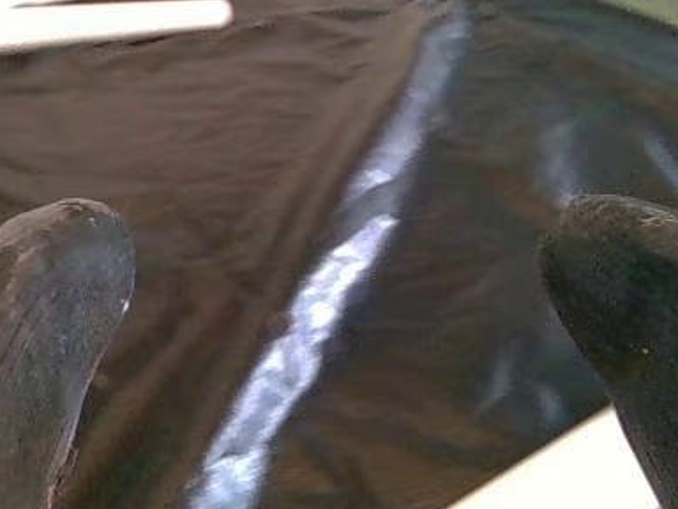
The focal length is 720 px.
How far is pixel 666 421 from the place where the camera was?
0.081m

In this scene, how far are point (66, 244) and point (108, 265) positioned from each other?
0.012 metres

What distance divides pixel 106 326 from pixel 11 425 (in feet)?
0.095

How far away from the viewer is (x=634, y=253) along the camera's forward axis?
85 millimetres

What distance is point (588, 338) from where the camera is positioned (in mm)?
96

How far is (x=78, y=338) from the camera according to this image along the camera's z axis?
8.1 centimetres

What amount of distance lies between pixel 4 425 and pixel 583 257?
0.071 meters

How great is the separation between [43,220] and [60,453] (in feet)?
0.086

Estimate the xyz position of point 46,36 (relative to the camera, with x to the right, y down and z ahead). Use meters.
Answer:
(-0.207, -0.154, 0.488)

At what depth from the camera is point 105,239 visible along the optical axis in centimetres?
8.9

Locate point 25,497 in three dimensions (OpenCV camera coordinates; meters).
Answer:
(-0.030, 0.023, 0.069)

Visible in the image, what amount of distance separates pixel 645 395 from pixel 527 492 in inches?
5.19

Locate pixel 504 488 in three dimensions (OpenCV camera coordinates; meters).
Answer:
(0.045, 0.064, 0.206)

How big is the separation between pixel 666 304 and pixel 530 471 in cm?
14.4

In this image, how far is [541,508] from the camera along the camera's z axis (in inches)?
8.04

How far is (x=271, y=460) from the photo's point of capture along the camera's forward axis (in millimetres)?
233

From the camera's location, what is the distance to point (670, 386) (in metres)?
0.080

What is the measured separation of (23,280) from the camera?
69 millimetres
